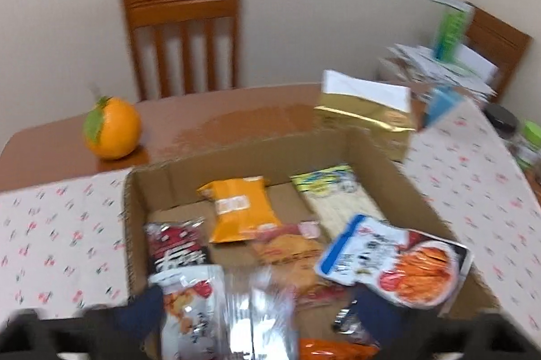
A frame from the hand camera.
Suppose a straight sweep across the picture passes the gold tissue pack and then the red-and-black packet at (176, 248). Does it end on the left or right side?
Left

Suppose an object were set at the exact midpoint of the gold tissue pack and the silver packet at (259, 329). Would it show up left of the gold tissue pack in the image?
Yes

Considering only the gold tissue pack and the blue-and-white pouch, is the blue-and-white pouch in the background or the foreground?
The foreground

In standard image pixel coordinates, would the check x(the red-and-black packet at (176, 248)) < x(the blue-and-white pouch) pass?
Yes

Is the sign of range_to(the gold tissue pack) minus range_to(the silver packet at (259, 329)) positive or negative?
Positive

After a 180-degree roll of the camera about its lens axis, is the blue-and-white pouch pictured to the left or right of the orange packet at (239, 215)?
Left

